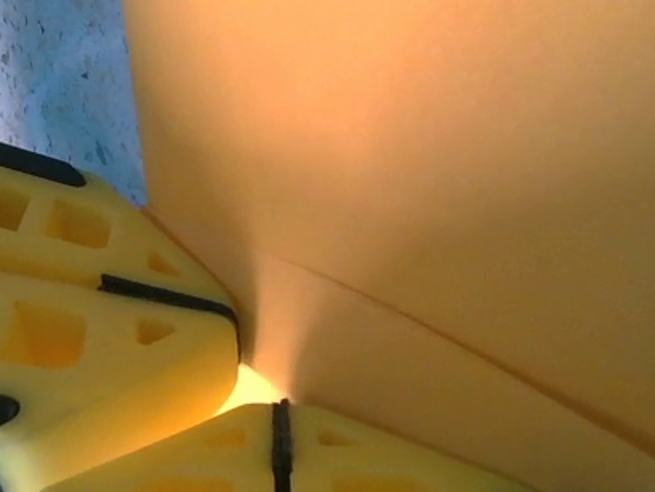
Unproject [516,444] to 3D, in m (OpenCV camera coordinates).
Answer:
(0.020, 0.021, 0.070)

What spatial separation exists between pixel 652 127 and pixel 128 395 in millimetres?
64

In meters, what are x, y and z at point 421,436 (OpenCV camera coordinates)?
(0.011, 0.023, 0.079)

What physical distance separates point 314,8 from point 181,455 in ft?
0.178

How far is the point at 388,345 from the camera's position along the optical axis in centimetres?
7.8

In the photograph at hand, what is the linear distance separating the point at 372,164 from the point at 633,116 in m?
0.028

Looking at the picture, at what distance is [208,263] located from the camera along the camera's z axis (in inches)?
3.96

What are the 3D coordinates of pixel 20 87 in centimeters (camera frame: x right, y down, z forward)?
(-7.6, -3.9, 14.7)

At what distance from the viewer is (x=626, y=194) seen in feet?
0.178

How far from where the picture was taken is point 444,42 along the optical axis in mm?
61

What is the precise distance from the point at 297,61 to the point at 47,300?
0.045m

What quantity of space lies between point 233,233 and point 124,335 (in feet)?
0.072

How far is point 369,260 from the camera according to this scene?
0.251 ft

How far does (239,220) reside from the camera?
3.63 inches

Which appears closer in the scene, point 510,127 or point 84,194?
point 510,127

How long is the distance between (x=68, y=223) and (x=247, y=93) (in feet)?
0.129

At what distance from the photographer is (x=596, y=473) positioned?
0.064m

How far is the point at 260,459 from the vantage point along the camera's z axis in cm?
7.3

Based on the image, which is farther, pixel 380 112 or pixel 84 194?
pixel 84 194

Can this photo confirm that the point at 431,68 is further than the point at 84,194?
No

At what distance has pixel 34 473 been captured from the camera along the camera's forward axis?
0.069 m
